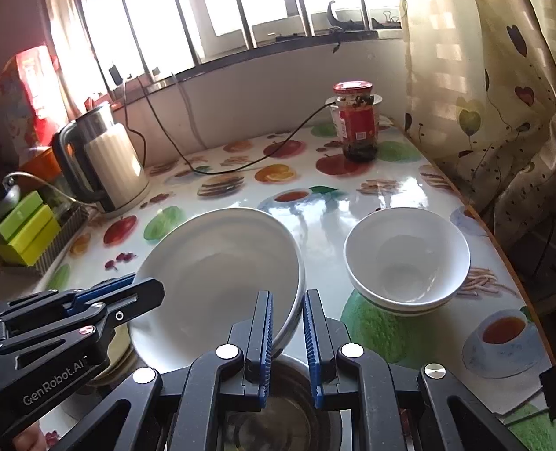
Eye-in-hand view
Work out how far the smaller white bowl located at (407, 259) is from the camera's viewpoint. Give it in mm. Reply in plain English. Maybe 237 millimetres.
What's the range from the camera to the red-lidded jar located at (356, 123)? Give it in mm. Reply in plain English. The camera is 400 millimetres from the red-lidded jar located at (356, 123).
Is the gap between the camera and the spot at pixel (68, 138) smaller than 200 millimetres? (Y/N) N
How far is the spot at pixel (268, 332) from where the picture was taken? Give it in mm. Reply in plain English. It's about 92 millimetres away.
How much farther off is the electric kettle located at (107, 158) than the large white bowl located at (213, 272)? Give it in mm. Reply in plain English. By about 286 millimetres.
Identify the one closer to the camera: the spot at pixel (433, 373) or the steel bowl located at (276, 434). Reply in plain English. The closer one is the spot at pixel (433, 373).
